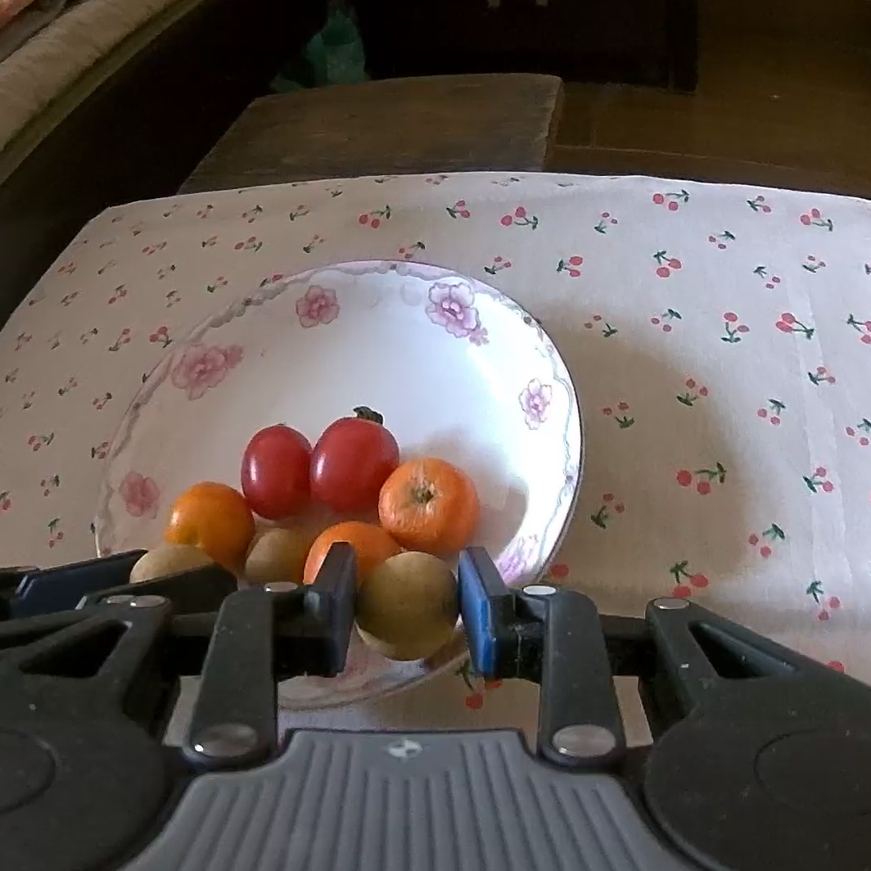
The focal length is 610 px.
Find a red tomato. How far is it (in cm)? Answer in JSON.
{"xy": [277, 457], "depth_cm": 22.0}
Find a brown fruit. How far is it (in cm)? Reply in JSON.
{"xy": [408, 593], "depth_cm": 13.2}
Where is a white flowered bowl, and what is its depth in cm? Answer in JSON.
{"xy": [459, 368], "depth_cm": 24.7}
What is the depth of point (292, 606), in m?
0.10
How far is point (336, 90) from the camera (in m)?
0.47
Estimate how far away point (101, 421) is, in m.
0.30
